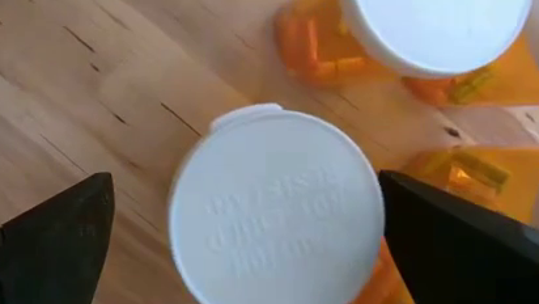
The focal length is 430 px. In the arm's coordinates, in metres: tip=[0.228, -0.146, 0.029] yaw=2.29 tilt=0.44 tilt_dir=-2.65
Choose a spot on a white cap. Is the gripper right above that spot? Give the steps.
White cap: at (276, 207)
Going straight down, the gripper lands at: (252, 188)
Gap right in the picture ≈ 0.001 m
Gap up in the picture ≈ -0.002 m
Picture right, in the arm's axes = (cos(yaw), sin(yaw)) = (cos(2.29), sin(2.29)) = (-0.659, 0.752)
Picture up, in the arm's axes = (-sin(yaw), cos(yaw)) = (-0.752, -0.659)
Move = gap right × picture right + gap up × picture up = 0.001 × (-0.659, 0.752) + (-0.002) × (-0.752, -0.659) = (0.001, 0.002) m
Goal = tip + move = (0.228, -0.146) + (0.001, 0.002) = (0.229, -0.144) m
Distance to move = √(0.001² + 0.002²) = 0.002 m
Lined up (within 0.02 m)? 0.002 < 0.02, so yes
